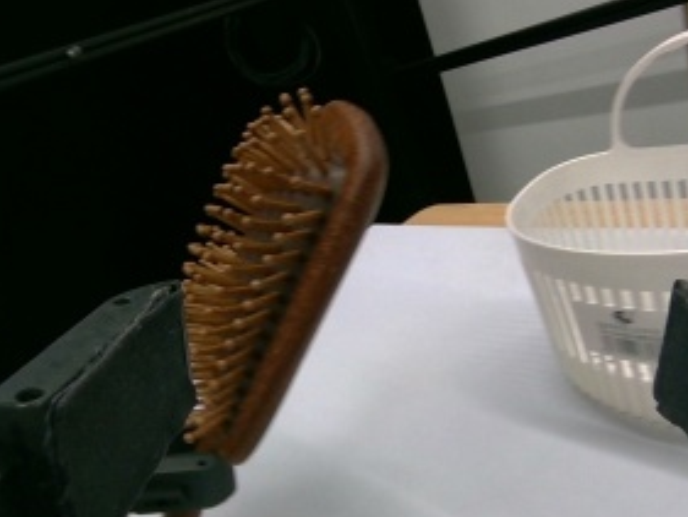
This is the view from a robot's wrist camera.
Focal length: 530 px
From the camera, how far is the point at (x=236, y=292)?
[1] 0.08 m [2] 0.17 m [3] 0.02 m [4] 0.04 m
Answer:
2
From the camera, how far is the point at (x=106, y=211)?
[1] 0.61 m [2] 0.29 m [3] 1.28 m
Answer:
3
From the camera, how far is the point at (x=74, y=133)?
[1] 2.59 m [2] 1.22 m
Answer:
2
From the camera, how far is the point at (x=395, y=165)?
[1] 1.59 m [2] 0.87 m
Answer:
1
